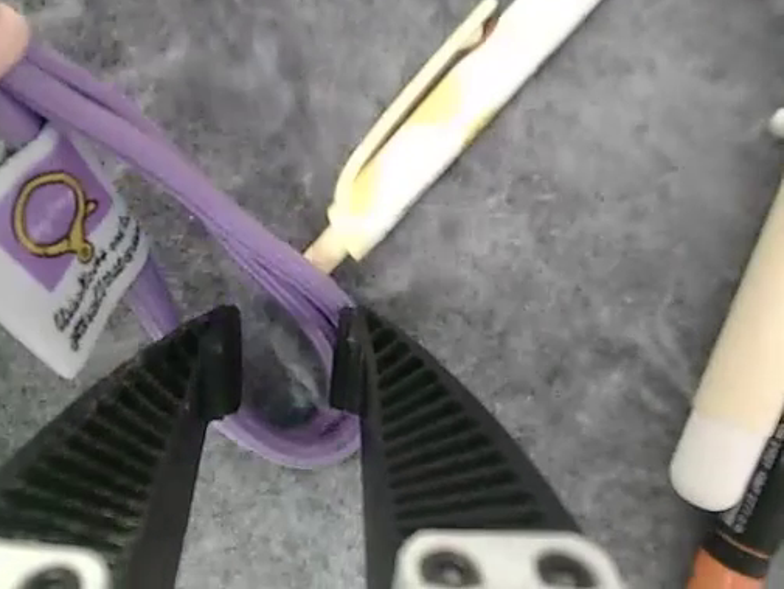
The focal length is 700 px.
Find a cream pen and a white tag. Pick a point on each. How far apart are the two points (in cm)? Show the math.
Cream pen: at (492, 53), depth ≈ 12.3 cm
White tag: at (47, 247), depth ≈ 11.1 cm
Offset in the image plane ≈ 8.1 cm
Depth offset = 12.3 - 11.1 = 1.2 cm
Distance = √(offset in the image plane² + depth offset²) = √(8.1² + 1.2²) = 8.2 cm
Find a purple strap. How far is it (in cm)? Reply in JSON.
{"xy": [47, 90], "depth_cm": 11.3}
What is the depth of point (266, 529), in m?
0.137
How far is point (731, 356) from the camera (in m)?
0.119
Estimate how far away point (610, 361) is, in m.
0.131
